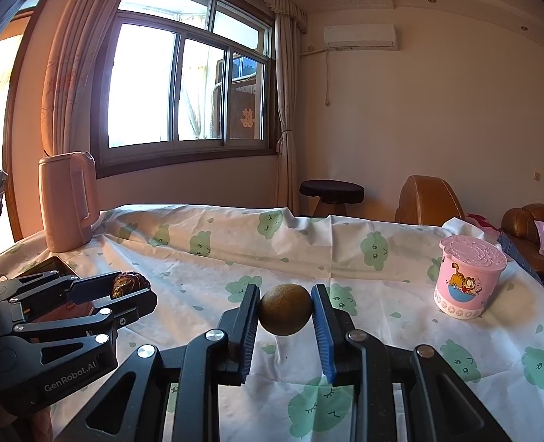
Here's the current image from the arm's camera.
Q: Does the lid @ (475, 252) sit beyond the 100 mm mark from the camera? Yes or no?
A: Yes
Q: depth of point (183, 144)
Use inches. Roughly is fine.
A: About 58 in
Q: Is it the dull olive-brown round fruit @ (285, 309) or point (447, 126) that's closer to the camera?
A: The dull olive-brown round fruit @ (285, 309)
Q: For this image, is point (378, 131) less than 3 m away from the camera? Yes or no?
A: Yes
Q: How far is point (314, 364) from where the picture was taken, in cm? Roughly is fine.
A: About 17 cm
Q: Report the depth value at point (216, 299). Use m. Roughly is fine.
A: About 0.27 m
